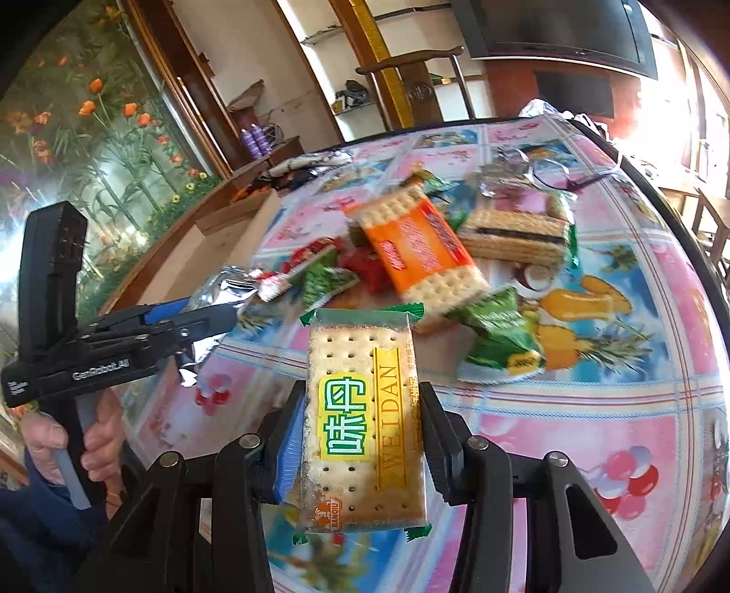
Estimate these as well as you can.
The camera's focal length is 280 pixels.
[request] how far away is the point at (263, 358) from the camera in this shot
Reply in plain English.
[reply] The camera sees the point at (263, 358) at a depth of 22.4cm.
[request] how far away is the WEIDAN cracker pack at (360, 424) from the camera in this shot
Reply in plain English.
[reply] The camera sees the WEIDAN cracker pack at (360, 424) at a depth of 10.0cm.
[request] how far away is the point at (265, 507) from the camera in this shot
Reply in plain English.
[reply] The camera sees the point at (265, 507) at a depth of 13.6cm.
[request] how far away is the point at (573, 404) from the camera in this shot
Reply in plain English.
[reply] The camera sees the point at (573, 404) at a depth of 11.4cm.
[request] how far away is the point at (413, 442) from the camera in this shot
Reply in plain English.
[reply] The camera sees the point at (413, 442) at a depth of 9.6cm.
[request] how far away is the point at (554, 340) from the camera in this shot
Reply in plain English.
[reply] The camera sees the point at (554, 340) at a depth of 14.3cm.
